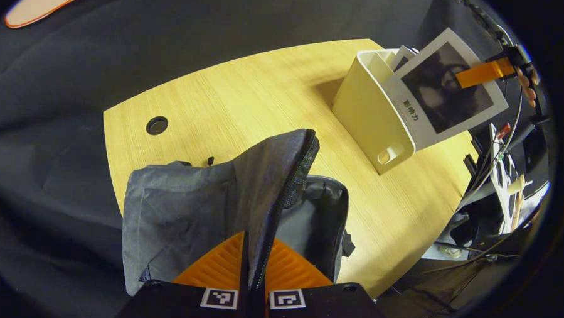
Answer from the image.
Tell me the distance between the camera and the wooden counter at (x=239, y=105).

474 mm.

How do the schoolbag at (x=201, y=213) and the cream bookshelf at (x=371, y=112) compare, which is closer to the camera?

The schoolbag.

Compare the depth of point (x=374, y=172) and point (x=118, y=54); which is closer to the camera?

Point (x=118, y=54).

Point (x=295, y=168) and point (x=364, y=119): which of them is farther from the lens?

Point (x=364, y=119).

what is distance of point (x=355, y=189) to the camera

430 mm.

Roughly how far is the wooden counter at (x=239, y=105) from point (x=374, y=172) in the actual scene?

383 mm.

